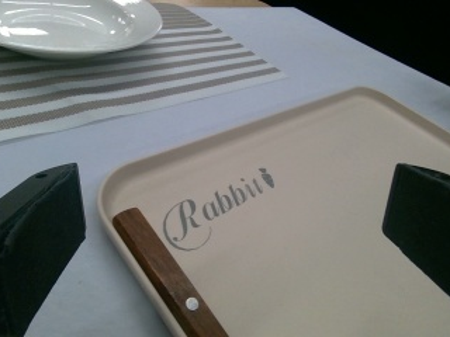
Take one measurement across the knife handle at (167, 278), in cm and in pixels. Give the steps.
True span ≈ 1.4 cm
Endpoints: (155, 287), (180, 270)
Apparent span = √((180 − 155)² + (287 − 270)²) = 30 px
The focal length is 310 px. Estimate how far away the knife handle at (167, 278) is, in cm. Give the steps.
Depth = focal length × true span / apparent span = 310 × 1.4 / 30 = 14.5 cm
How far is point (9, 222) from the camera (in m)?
0.061
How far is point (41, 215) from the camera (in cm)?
6.9
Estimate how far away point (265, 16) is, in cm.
55.1
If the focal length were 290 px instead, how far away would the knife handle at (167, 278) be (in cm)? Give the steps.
Depth = focal length × true span / apparent span = 290 × 1.4 / 30 = 13.5 cm
